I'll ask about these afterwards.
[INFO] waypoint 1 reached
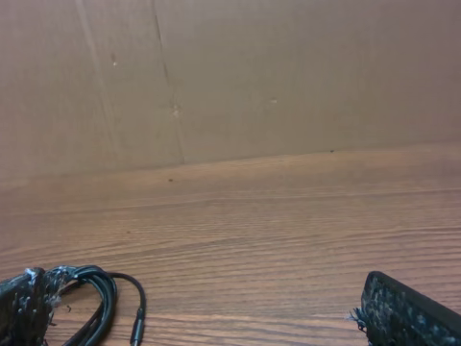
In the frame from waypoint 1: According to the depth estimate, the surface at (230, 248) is 396 mm from the camera.
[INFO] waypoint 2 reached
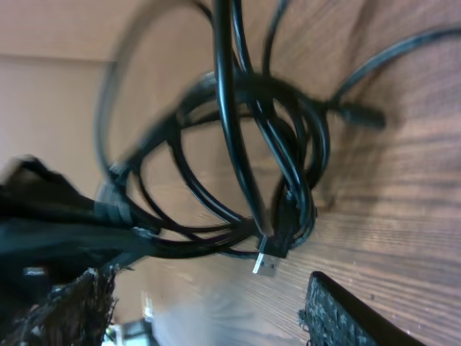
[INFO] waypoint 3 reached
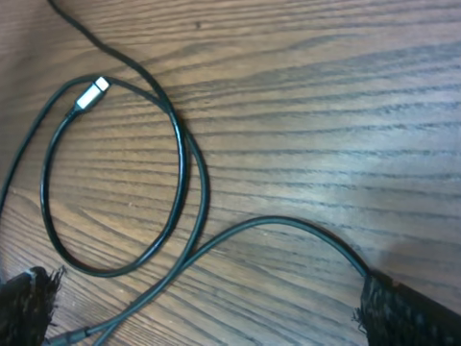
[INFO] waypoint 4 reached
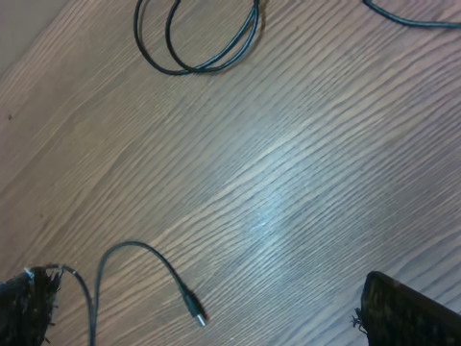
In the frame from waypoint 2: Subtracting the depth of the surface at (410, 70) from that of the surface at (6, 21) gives 460 mm.
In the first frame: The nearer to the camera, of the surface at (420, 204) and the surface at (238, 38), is the surface at (420, 204).
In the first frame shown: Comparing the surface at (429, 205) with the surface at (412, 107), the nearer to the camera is the surface at (429, 205).
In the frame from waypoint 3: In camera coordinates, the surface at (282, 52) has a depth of 166 mm.
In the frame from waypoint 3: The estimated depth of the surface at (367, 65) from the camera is 147 mm.
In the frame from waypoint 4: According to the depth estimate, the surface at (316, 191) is 330 mm from the camera.
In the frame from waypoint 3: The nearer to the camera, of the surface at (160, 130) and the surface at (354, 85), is the surface at (354, 85).
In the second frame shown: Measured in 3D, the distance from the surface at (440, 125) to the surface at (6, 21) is 799 mm.
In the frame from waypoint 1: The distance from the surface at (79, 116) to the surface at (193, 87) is 252 mm.
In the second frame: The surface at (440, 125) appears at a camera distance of 154 mm.
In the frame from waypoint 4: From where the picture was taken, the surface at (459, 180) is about 295 mm away.
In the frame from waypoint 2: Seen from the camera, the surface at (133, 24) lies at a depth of 671 mm.
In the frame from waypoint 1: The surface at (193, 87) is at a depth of 589 mm.
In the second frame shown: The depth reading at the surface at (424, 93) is 159 mm.
